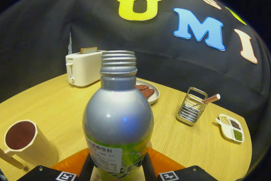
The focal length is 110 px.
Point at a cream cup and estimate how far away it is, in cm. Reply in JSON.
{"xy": [30, 145], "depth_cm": 11.6}
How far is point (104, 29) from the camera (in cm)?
61.6
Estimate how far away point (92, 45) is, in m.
0.751
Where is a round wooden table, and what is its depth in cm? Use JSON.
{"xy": [204, 154], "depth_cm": 18.4}
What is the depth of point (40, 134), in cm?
14.6
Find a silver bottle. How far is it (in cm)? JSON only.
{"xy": [118, 114], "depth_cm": 7.4}
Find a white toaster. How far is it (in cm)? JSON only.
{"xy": [82, 68], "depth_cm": 43.2}
